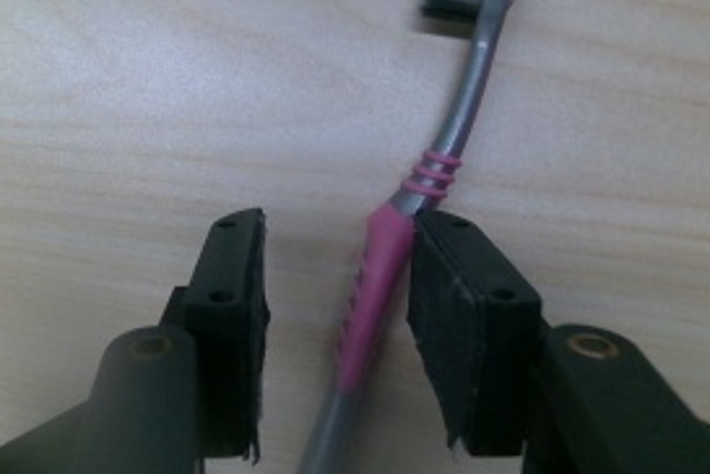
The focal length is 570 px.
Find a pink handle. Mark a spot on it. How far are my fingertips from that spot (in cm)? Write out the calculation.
Where the fingertips would meet: at (335, 253), depth ≈ 11.2 cm
Pink handle: at (388, 240), depth ≈ 10.2 cm
Forward = object depth - fingertip depth = 10.2 - 11.2 = -1.0 cm
Right of the fingertips ≈ 0.9 cm
Down from the fingertips ≈ -0.3 cm
Distance = √(forward² + right² + down²) = √((-1.0)² + 0.9² + (-0.3)²) = 1.4 cm
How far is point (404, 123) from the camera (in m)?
0.122
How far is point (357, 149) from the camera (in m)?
0.124
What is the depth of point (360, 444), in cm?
12.4
